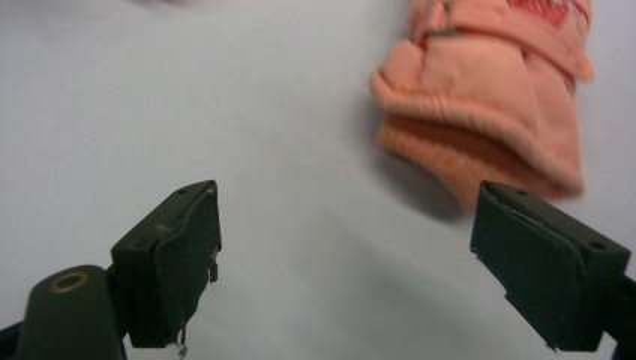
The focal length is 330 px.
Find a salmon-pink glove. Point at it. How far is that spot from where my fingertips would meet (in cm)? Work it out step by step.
Where the fingertips would meet: at (343, 198), depth ≈ 11.2 cm
Salmon-pink glove: at (473, 81), depth ≈ 12.7 cm
Forward = object depth − fingertip depth = 12.7 − 11.2 = 1.5 cm
Right of the fingertips ≈ 5.2 cm
Down from the fingertips ≈ -4.5 cm
Straight-line distance = √(forward² + right² + down²) = √(1.5² + 5.2² + (-4.5)²) = 7.0 cm
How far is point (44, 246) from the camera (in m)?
0.14
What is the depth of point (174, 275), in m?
0.07
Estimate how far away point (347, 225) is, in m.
0.15
